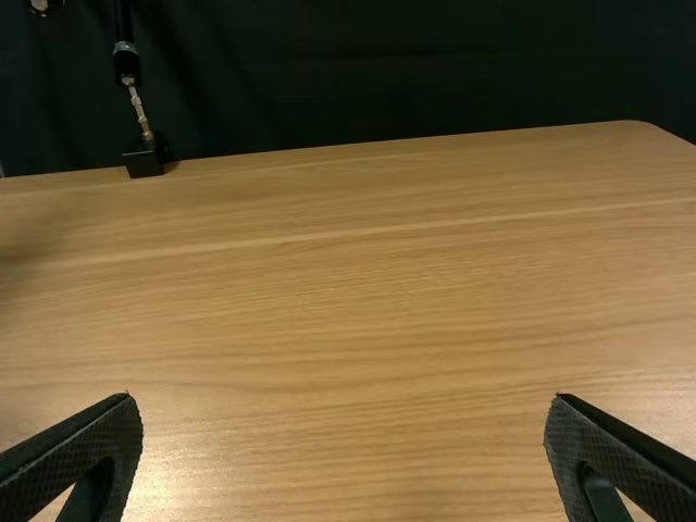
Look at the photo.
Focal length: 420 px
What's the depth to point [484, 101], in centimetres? 66.6 cm.
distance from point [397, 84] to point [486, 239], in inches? 14.4 in.
